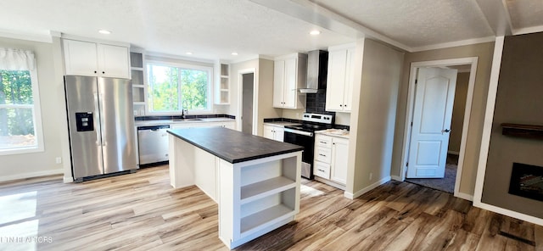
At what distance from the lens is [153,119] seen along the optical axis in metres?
4.98

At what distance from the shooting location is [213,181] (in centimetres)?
314

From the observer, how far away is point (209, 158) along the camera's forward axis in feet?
10.5

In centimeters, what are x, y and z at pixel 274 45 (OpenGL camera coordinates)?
(5, 132, -388)

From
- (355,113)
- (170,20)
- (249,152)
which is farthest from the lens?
(355,113)

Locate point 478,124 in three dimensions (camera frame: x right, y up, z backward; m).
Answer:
(2.87, 0.02, -3.28)

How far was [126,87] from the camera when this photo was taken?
3.90 m

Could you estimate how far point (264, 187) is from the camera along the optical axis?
2414mm

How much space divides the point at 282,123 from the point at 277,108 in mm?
423

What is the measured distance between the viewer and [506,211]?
295 cm

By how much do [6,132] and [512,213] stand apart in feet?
23.6

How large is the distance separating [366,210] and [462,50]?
8.65ft

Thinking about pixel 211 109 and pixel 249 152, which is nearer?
pixel 249 152

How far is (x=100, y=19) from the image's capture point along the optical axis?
2.74 m

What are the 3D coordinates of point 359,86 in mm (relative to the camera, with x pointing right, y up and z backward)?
(1187, 533, -3189)

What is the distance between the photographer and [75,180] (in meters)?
3.70

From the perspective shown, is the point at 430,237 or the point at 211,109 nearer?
the point at 430,237

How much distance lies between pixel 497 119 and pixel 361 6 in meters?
2.37

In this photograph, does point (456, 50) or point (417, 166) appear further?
point (417, 166)

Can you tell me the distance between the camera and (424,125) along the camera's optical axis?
13.4ft

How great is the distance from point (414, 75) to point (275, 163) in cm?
290

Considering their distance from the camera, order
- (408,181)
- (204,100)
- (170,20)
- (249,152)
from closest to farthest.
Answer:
(249,152) → (170,20) → (408,181) → (204,100)

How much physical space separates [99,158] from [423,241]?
4592 millimetres
